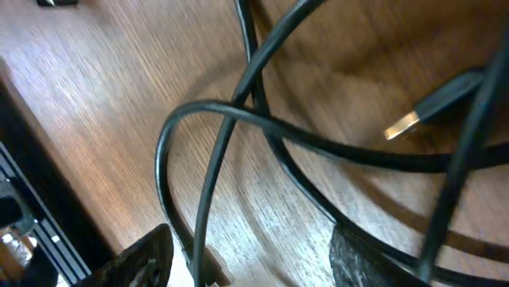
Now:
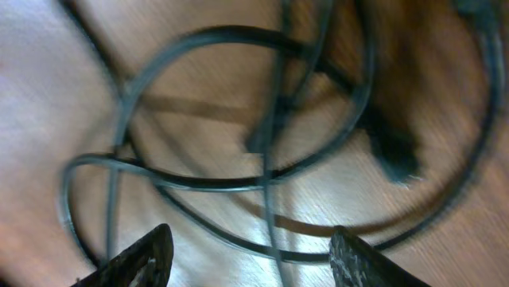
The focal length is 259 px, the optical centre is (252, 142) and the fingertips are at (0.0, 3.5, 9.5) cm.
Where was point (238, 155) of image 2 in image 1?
[381, 127]
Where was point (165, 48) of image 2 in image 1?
out of view
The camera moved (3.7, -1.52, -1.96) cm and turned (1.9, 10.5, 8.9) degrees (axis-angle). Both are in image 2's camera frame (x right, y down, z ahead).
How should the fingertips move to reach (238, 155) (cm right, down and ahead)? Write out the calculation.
Same point in image 1: (381, 127)
Lens distortion: small
Corrected for the turn = (381, 127) rotated by (-1.9, -10.5, -8.9) degrees = (323, 121)
Parallax in x = 323 - 238 = 85 px
Pixels from centre = 323 - 252 = 71 px
Depth = (focal length * move right - pixels from centre * move ahead) / parallax = (259 * 3.7 - 71 * (-1.96)) / 85 = (958.3 - (-139.16)) / 85 = 1097.46 / 85 = 12.9 cm
Right of the camera = (x - centre x) * depth / focal length = (238 - 252) * 12.9 / 259 = -0.7 cm
Down from the camera = (y - centre y) * depth / focal length = (155 - 142) * 12.9 / 259 = 0.6 cm
From the fingertips = (right, down, depth) - fingertips = (-0.7, 0.6, 12.9) - (0.0, 3.5, 9.5) = (-0.7, -2.9, 3.4) cm
Between the fingers? no
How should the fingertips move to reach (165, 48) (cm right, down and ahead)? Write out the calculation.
Same point in image 1: out of view, so can't triangulate
Depth by eye ≈ 11.9 cm
Right of the camera = (x - centre x) * depth / focal length = (165 - 252) * 11.9 / 259 = -4.0 cm
Down from the camera = (y - centre y) * depth / focal length = (48 - 142) * 11.9 / 259 = -4.3 cm
From the fingertips = (right, down, depth) - fingertips = (-4.0, -4.3, 11.9) - (0.0, 3.5, 9.5) = (-4.0, -7.8, 2.4) cm
Between the fingers? no
